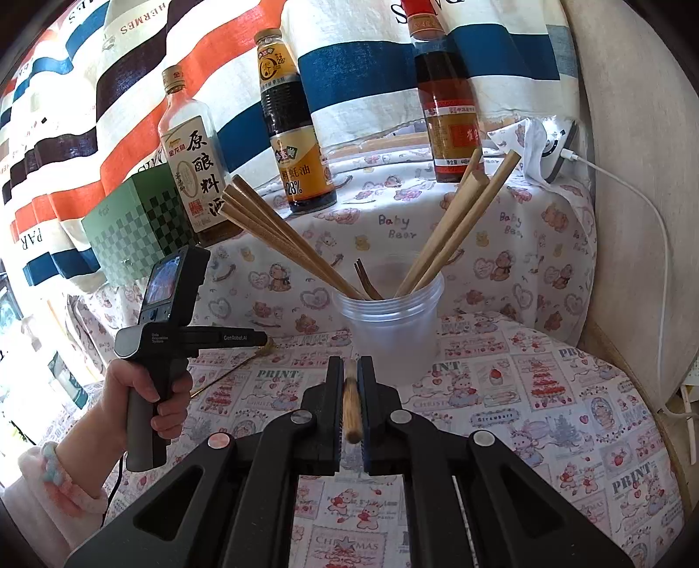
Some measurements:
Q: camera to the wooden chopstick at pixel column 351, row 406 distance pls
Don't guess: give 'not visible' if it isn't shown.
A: 8.9 centimeters
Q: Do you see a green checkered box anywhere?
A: Yes
